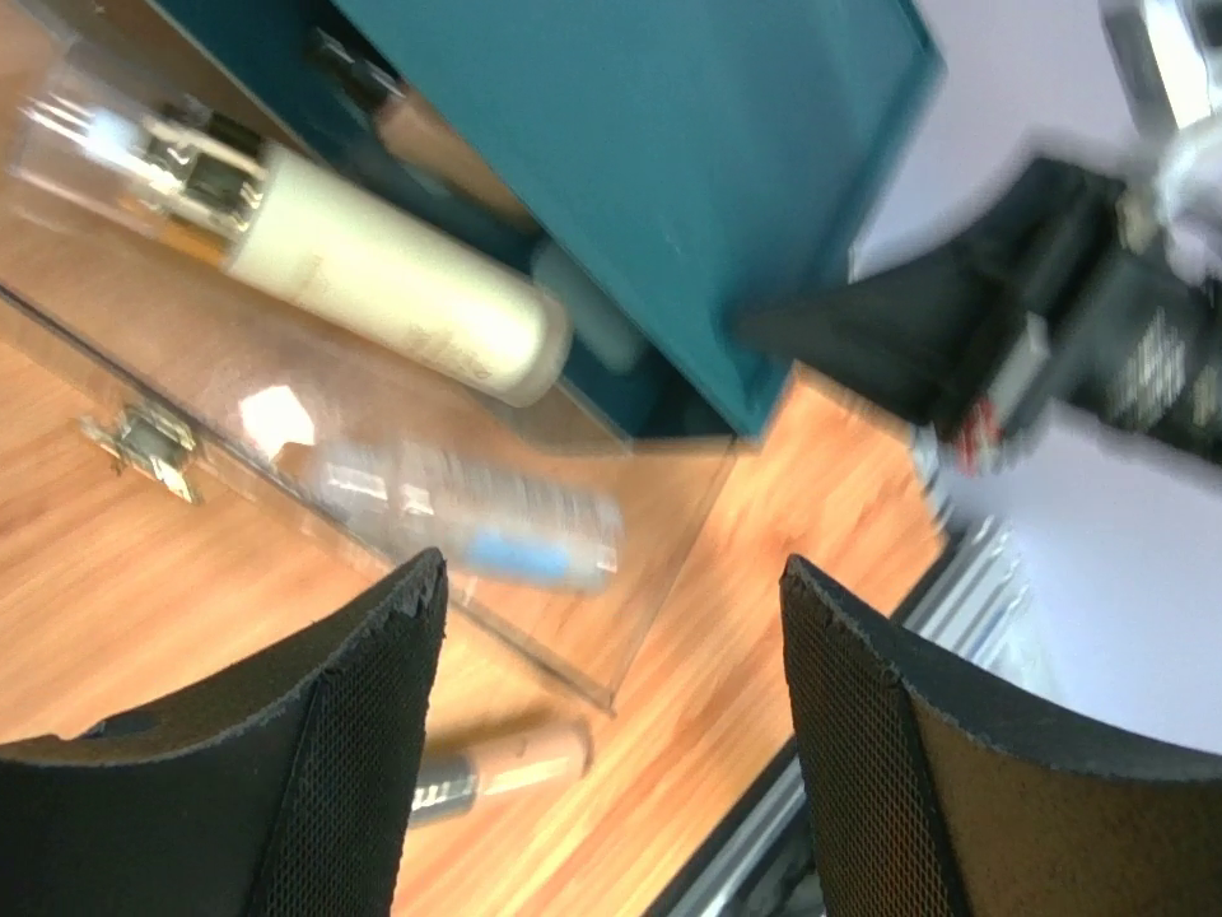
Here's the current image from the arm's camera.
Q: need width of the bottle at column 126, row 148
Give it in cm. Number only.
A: 4.3
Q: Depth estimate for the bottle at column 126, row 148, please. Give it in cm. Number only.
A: 23.9
